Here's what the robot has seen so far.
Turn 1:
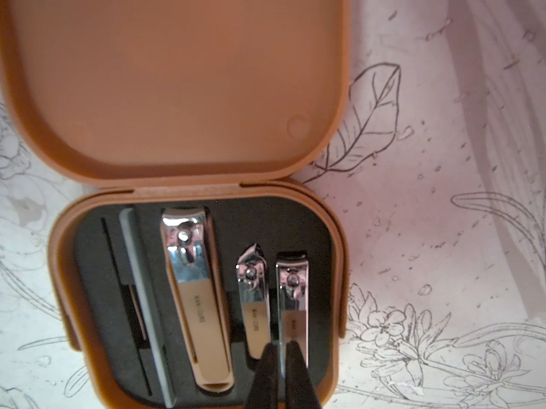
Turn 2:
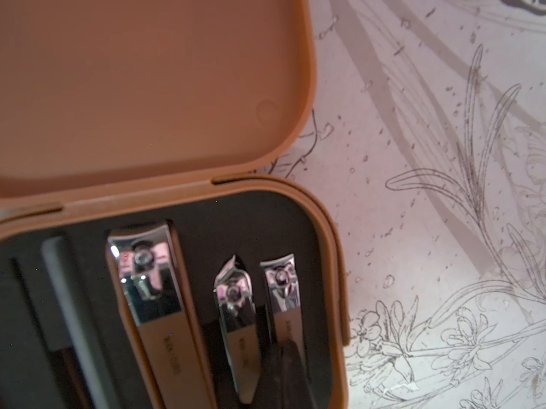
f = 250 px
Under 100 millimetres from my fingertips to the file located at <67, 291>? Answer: yes
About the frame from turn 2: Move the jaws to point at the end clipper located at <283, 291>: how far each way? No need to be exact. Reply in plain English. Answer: 0 millimetres to the right and 28 millimetres up.
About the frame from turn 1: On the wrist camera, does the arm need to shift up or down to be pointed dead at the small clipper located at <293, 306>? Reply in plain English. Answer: Should be up.
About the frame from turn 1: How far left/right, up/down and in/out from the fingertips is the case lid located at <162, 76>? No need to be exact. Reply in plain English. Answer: About 42 millimetres to the left, 90 millimetres up and 34 millimetres forward.
